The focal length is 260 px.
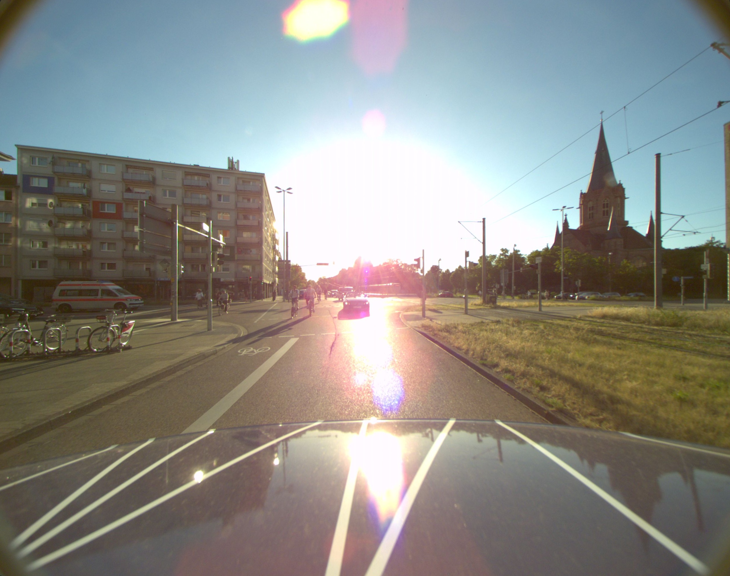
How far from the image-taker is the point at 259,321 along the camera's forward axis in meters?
13.9

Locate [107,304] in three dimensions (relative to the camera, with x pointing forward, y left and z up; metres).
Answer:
(20.18, 20.42, -1.09)

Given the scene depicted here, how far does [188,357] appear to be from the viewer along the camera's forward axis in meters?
6.35

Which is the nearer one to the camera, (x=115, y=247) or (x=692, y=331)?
(x=692, y=331)

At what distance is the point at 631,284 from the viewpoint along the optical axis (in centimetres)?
7391

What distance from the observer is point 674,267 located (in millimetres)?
67330

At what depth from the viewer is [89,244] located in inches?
1442

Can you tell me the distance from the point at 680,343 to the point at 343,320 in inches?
463

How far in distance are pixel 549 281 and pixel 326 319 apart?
271 feet

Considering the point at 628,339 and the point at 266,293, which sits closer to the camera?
the point at 628,339

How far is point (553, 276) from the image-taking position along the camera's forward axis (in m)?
75.3

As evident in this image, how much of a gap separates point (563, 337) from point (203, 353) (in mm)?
10154

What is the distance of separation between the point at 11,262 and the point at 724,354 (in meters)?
62.3

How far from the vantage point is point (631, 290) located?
7541cm

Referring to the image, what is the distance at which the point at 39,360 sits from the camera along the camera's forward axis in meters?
6.28

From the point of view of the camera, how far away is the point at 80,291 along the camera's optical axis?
1974 centimetres

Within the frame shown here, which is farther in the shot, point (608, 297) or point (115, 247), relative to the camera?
point (608, 297)

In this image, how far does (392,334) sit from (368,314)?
7043 millimetres

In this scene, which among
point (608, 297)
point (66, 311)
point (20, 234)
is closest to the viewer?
point (66, 311)

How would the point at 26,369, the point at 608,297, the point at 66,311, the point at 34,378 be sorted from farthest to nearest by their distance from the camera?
the point at 608,297 > the point at 66,311 > the point at 26,369 > the point at 34,378

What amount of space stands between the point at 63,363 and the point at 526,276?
92.6 meters

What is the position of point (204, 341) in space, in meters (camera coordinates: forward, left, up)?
(8.69, 5.49, -1.72)

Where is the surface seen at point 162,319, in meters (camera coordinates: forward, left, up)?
(15.93, 12.68, -1.79)
